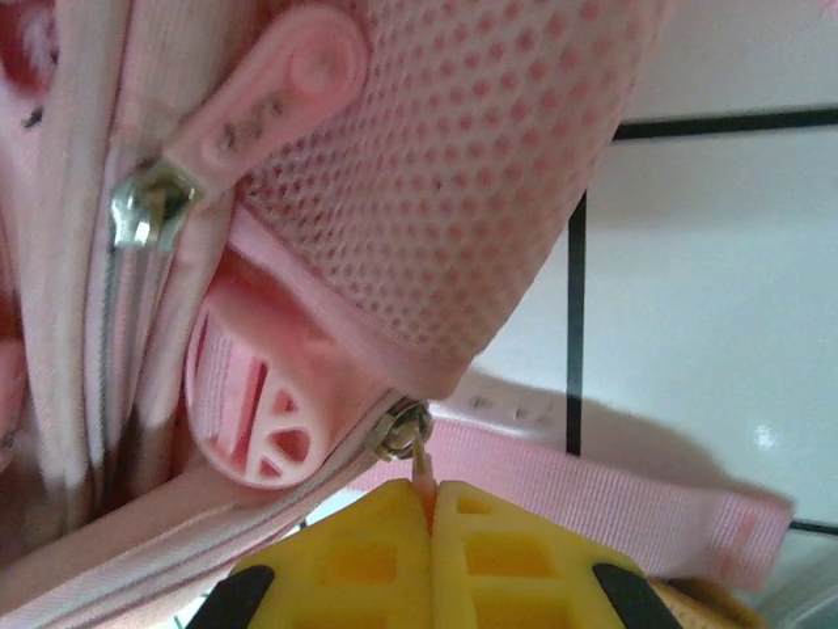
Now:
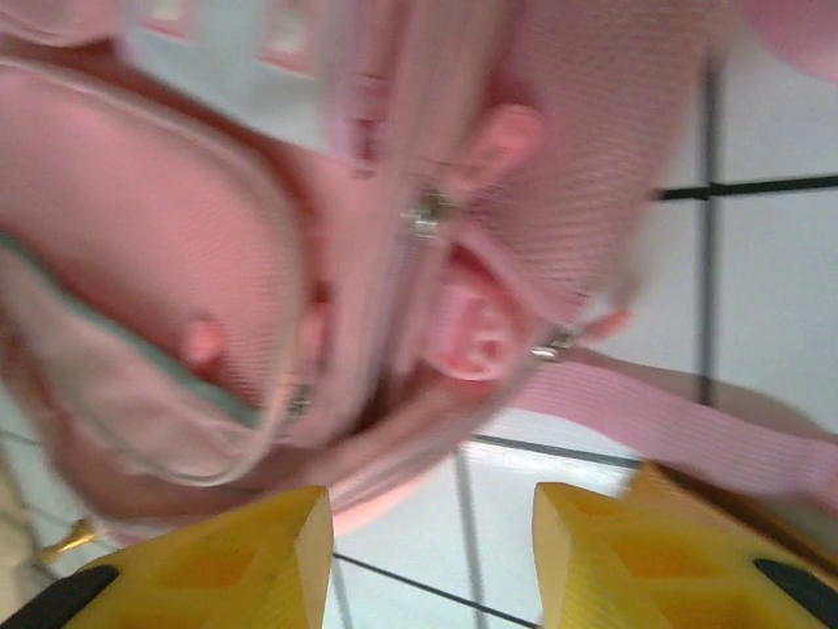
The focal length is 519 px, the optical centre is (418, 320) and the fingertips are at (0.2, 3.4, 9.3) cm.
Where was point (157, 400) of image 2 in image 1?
out of view
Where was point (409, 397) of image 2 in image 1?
[165, 479]
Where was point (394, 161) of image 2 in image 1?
[82, 106]
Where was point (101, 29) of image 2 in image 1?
out of view
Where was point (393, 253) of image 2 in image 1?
[100, 273]
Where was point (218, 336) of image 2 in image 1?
out of view
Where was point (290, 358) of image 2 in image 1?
out of view
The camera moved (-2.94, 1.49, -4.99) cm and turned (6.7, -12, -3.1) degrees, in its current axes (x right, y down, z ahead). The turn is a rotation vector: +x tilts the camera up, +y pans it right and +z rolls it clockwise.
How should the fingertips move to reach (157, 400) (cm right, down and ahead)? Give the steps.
Match in image 1: out of view, so can't triangulate
Depth ~ 21.8 cm
Right of the camera = (x - centre x) * depth / focal length = (157 - 418) * 21.8 / 519 = -11.0 cm
Down from the camera = (y - centre y) * depth / focal length = (400 - 320) * 21.8 / 519 = 3.4 cm
From the fingertips = (right, down, depth) - fingertips = (-11.0, 3.4, 21.8) - (0.2, 3.4, 9.3) = (-11.2, 0.0, 12.5) cm
If I closed now, would that point be between the fingertips? no
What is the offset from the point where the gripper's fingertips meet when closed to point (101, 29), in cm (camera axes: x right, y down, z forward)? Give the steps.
Match in image 1: out of view, so can't triangulate
Depth ~ 19.6 cm
Right of the camera ~ -12.1 cm
Down from the camera ~ -11.1 cm
From the fingertips = (right, down, depth) - fingertips = (-12.1, -11.1, 19.6) - (0.2, 3.4, 9.3) = (-12.3, -14.5, 10.3) cm
If I closed now, would that point be between the fingertips? no
